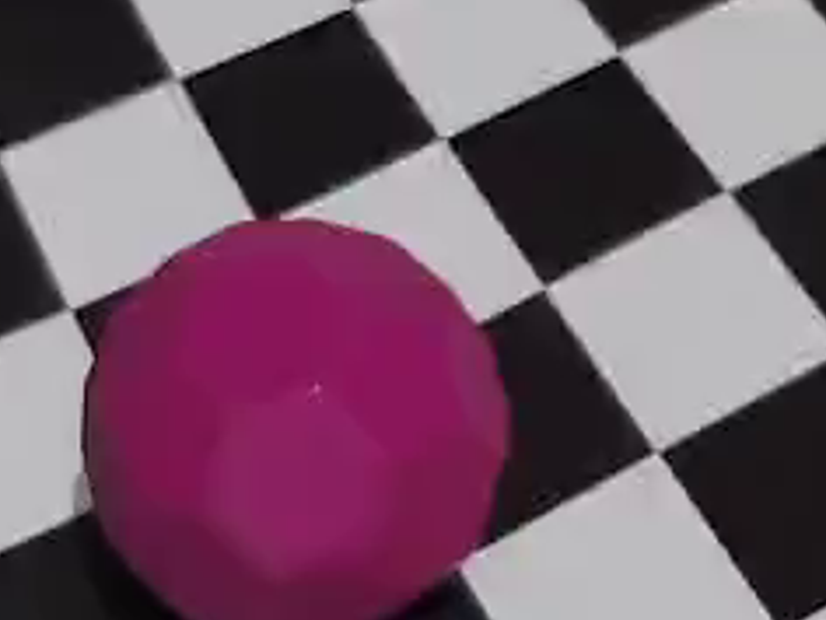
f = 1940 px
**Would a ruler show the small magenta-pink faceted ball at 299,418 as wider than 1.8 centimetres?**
Yep

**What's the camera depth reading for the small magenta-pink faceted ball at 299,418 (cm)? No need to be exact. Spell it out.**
Fourteen centimetres

